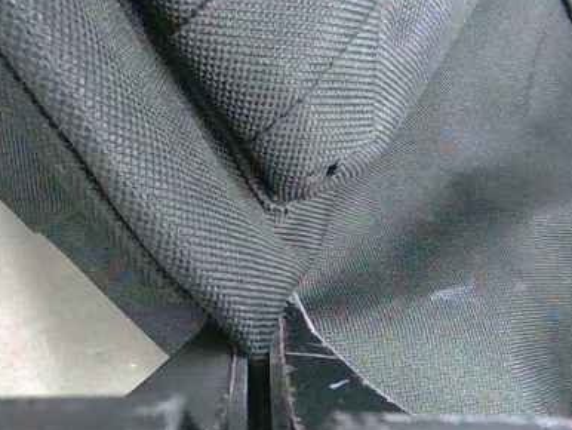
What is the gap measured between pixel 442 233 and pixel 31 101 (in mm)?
154

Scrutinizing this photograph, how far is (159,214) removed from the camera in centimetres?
9.3

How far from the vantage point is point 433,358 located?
0.175 metres

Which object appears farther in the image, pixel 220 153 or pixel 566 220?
pixel 566 220

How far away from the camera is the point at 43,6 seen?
8.1 centimetres

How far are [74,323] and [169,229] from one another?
0.304 ft

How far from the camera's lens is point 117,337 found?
0.178 metres

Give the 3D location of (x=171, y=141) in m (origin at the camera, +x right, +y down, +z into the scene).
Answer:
(-0.020, -0.012, 0.098)

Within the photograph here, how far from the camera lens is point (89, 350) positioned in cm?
17.2

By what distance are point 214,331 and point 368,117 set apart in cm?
5.8

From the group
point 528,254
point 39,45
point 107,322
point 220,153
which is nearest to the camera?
point 39,45

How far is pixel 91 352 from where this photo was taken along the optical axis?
0.564 feet

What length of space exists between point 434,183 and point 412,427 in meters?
0.195

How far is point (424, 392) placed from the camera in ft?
0.555

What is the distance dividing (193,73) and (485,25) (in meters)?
0.191

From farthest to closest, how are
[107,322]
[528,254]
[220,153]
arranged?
[528,254] → [107,322] → [220,153]

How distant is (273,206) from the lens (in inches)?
4.82

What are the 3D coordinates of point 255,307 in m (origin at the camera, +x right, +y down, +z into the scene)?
(-0.006, 0.017, 0.106)

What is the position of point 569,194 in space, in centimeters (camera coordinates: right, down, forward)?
(11.8, -0.8, 24.6)

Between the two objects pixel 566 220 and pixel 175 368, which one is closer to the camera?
pixel 175 368

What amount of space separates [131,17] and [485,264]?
0.150 meters

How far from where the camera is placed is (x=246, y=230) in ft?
0.357
